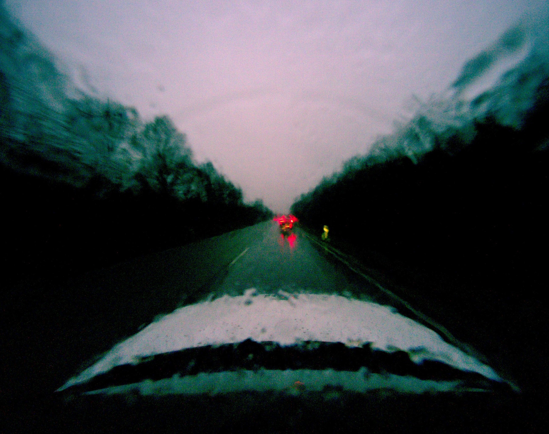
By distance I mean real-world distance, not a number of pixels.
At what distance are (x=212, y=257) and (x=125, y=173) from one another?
460 inches

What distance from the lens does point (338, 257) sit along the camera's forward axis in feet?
24.9

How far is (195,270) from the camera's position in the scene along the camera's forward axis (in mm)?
6049

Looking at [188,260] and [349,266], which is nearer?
[349,266]

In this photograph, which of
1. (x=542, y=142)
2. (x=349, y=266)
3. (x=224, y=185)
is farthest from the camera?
(x=224, y=185)

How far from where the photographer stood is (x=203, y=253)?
29.6 feet

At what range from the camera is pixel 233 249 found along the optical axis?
10.00 m

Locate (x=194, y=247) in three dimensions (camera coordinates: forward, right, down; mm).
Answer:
(10475, -4289, 1613)

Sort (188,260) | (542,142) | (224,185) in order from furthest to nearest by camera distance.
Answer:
1. (224,185)
2. (542,142)
3. (188,260)

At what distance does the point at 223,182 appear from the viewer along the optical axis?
40289 mm

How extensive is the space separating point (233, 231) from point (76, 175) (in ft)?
47.2

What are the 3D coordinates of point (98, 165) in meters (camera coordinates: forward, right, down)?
(16.85, -14.72, -4.10)

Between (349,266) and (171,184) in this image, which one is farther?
(171,184)

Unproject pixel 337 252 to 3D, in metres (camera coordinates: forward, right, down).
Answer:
(9.03, 2.58, 1.60)

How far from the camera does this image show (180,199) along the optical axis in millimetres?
21759

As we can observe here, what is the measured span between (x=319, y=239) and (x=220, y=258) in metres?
8.22

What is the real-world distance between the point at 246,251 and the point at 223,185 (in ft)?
108

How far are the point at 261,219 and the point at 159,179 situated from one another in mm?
42862

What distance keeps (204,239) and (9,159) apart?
942cm

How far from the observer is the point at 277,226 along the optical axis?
23.5m

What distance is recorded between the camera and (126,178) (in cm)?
1522

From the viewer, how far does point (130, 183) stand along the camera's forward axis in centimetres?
1541

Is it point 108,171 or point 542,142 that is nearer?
point 542,142
